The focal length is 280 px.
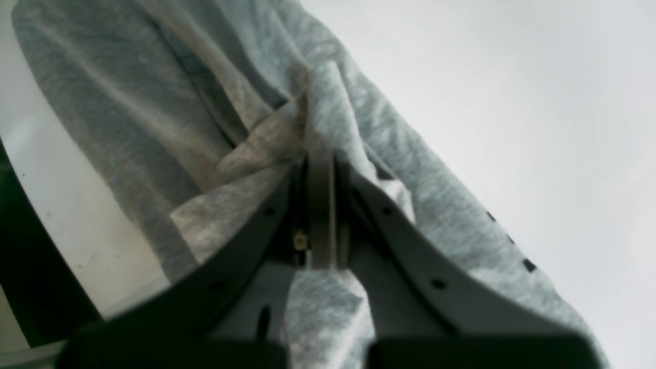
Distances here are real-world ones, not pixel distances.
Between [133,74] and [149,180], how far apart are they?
0.086 metres

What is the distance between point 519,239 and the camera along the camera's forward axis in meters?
0.170

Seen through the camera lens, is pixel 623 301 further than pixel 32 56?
No

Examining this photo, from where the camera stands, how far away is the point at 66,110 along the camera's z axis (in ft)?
0.723

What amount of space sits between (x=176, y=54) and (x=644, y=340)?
0.353 metres

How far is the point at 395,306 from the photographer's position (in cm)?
6.8

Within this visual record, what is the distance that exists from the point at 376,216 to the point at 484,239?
11.0cm

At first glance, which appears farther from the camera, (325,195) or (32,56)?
(32,56)

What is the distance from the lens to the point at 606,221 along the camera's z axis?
16.6 centimetres

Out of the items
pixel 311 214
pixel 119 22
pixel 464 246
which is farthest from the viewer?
pixel 119 22

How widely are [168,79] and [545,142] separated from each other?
0.861 ft

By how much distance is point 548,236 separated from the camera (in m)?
0.170

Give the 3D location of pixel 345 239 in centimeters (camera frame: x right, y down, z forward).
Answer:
(0.6, 1.9, 9.7)

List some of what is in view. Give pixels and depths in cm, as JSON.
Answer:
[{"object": "t-shirt", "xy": [154, 118], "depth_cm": 20.5}]

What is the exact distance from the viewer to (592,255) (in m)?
0.165

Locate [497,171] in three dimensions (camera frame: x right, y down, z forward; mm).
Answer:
(109, -9, 179)

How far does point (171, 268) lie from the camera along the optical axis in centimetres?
18.7

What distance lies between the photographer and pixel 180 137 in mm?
200
